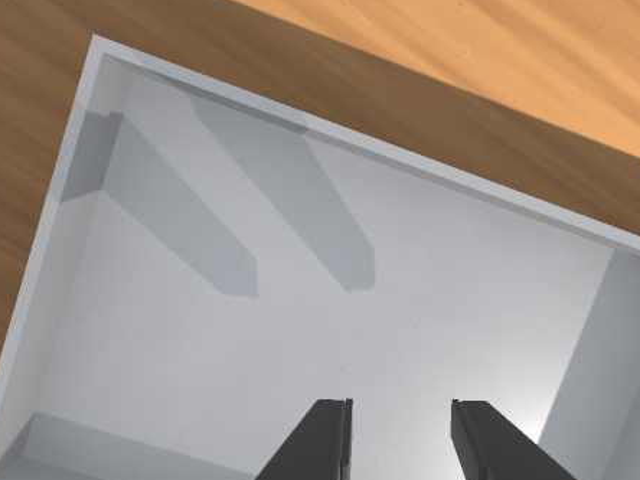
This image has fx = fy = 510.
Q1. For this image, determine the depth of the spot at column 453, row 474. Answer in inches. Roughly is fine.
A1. 6 in

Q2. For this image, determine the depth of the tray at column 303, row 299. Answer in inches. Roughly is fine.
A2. 6 in

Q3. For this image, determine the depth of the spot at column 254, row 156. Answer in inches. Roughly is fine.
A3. 6 in

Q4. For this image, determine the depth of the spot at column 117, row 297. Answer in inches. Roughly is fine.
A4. 6 in

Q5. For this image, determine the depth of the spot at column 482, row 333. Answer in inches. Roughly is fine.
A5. 6 in

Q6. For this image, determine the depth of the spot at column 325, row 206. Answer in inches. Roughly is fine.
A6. 6 in

